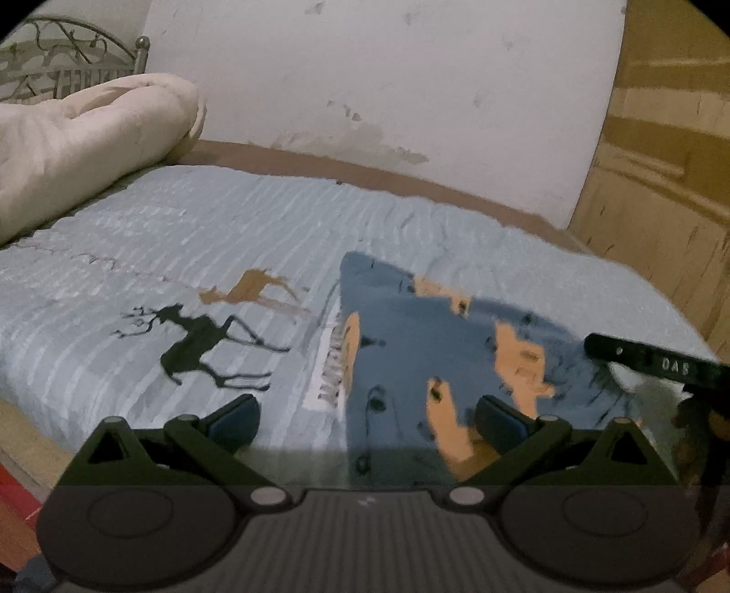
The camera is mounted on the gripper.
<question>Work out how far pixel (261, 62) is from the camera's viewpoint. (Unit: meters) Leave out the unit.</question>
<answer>1.132</answer>
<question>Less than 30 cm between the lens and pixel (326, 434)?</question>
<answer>yes</answer>
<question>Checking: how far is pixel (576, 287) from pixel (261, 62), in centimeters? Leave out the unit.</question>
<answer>150.0</answer>
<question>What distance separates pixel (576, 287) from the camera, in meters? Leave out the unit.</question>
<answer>0.456</answer>
